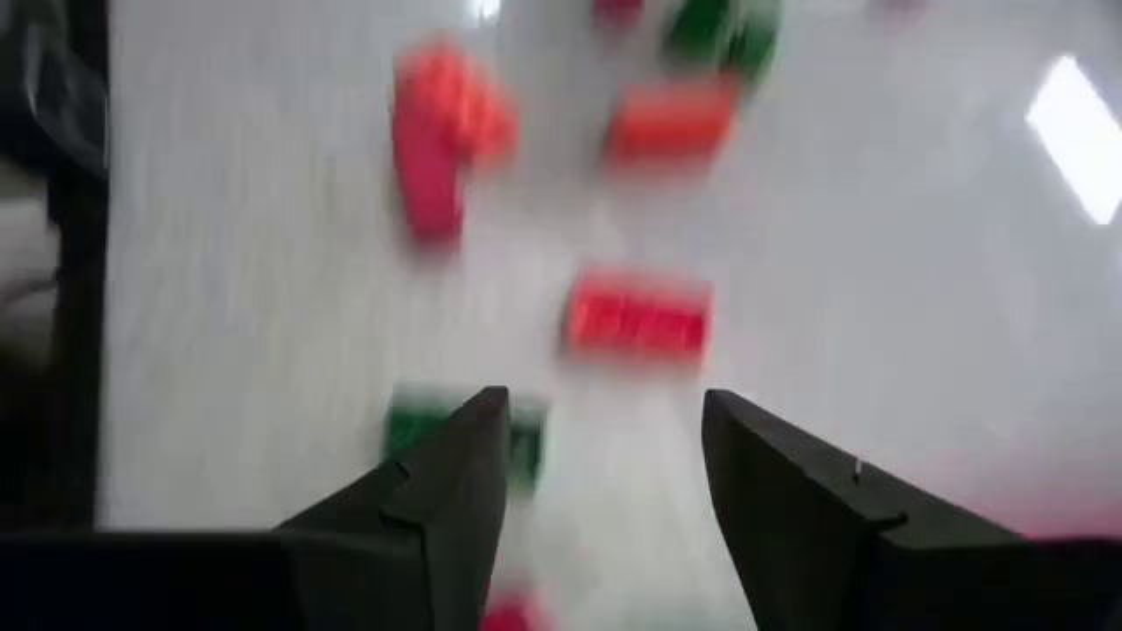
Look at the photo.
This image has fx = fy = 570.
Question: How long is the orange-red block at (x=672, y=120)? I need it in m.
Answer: I'd put the orange-red block at (x=672, y=120) at 0.064 m.

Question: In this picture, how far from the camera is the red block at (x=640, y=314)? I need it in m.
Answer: About 0.258 m.

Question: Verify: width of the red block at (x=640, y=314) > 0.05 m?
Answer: yes

